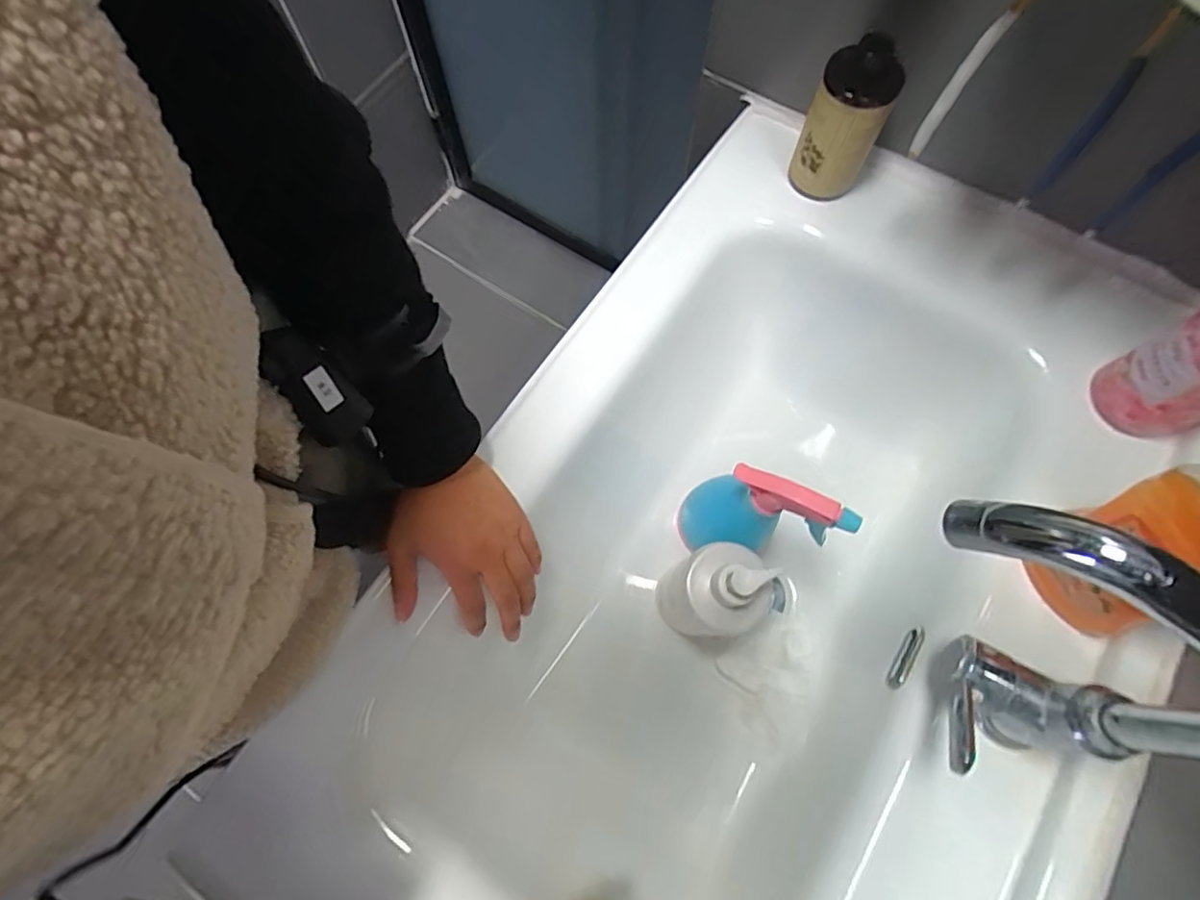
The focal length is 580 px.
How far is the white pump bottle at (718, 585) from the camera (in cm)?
48.8
